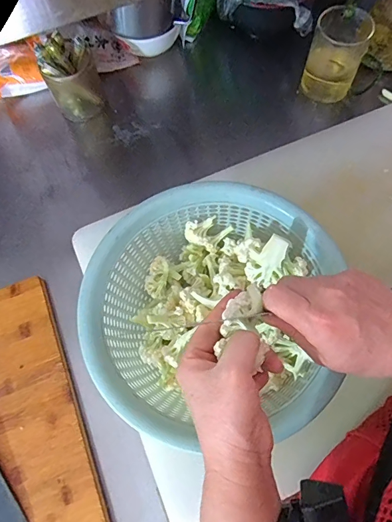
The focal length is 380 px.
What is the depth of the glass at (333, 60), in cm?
60.3
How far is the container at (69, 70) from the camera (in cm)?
60.5
